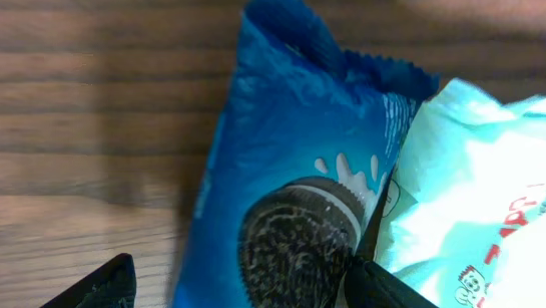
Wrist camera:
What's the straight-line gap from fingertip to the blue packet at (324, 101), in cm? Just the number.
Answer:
5.4
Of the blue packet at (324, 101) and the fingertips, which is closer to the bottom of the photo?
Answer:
the fingertips
